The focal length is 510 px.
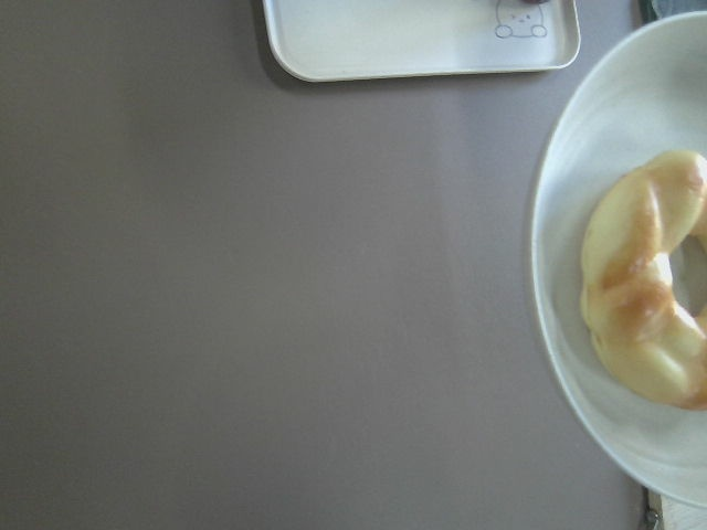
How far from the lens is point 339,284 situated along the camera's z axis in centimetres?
41.6

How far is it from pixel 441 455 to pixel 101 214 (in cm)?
33.0

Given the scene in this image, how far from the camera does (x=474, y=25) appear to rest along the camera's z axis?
0.47m

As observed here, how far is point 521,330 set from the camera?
47.6 centimetres

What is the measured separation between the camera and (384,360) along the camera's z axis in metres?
0.43

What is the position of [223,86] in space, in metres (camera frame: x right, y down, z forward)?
(-0.099, -0.138, 0.390)

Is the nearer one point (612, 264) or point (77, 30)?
point (612, 264)

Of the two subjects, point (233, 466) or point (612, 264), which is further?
point (233, 466)

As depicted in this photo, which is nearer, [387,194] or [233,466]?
[233,466]

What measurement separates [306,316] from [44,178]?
0.21 metres

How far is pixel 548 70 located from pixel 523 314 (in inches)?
9.34

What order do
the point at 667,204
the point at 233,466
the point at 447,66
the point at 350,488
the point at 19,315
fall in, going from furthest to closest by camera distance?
1. the point at 447,66
2. the point at 350,488
3. the point at 233,466
4. the point at 19,315
5. the point at 667,204

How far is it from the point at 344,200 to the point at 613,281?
0.805ft

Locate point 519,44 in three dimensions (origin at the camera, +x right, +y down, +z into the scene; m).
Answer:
(0.156, -0.211, 0.484)

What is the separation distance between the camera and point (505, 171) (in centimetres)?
47.6

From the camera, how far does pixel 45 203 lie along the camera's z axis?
13.60 inches

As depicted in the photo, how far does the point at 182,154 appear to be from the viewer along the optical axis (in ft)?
1.24

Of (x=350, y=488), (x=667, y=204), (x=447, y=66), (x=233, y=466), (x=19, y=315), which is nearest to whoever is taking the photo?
(x=667, y=204)

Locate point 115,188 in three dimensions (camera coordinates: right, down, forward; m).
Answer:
(-0.168, -0.056, 0.361)

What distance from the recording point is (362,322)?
0.42 meters

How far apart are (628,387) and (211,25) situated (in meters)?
0.37

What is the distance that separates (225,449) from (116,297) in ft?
0.44

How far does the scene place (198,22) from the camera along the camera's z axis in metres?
0.39
